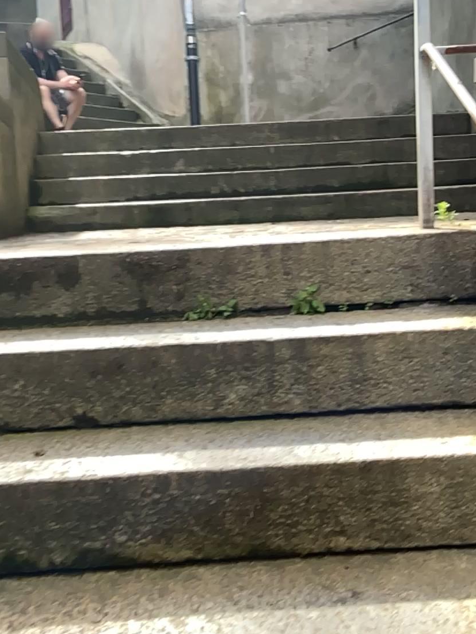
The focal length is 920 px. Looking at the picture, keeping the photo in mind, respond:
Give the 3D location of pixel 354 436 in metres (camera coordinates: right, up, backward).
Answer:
(0.22, -0.22, -1.73)

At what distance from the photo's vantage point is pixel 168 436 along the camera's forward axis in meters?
1.78

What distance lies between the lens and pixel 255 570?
1549 millimetres

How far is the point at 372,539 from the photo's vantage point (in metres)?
1.61

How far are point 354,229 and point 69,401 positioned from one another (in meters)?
0.83

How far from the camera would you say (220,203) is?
484 centimetres

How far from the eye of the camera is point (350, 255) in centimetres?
219

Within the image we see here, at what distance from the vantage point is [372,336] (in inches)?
74.8

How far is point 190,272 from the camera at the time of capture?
2.17 m

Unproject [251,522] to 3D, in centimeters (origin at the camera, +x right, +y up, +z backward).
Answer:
(2, -35, -160)

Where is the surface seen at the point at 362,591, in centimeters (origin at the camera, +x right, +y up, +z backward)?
(20, -43, -146)

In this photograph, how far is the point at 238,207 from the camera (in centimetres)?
480

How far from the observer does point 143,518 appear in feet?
5.21
